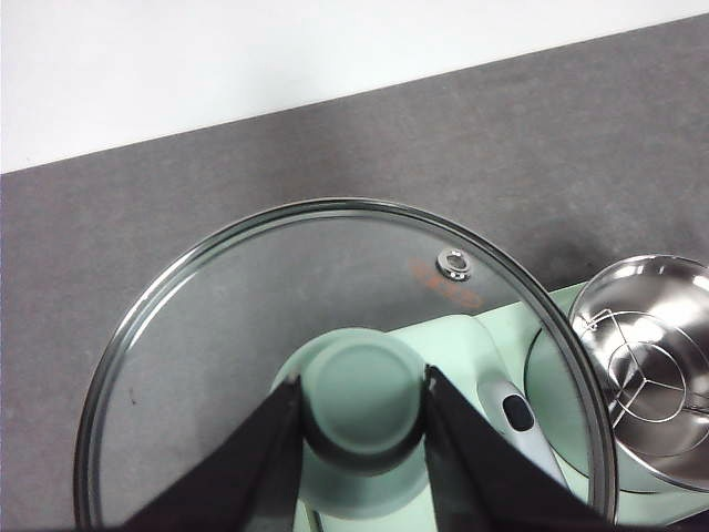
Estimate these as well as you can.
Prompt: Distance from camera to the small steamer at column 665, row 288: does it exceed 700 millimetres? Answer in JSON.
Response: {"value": false}

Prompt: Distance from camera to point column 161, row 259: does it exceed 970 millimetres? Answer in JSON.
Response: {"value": false}

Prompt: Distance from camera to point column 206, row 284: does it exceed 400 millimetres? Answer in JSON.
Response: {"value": false}

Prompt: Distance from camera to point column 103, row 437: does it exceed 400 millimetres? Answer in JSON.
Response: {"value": false}

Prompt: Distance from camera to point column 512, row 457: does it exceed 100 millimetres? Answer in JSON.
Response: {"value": false}

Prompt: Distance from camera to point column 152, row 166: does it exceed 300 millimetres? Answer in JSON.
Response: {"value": true}

